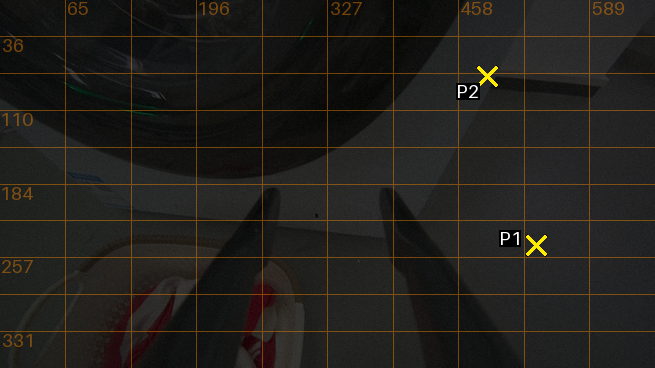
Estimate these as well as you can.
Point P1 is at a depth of 492 mm.
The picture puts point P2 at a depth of 206 mm.
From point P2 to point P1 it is 449 mm.
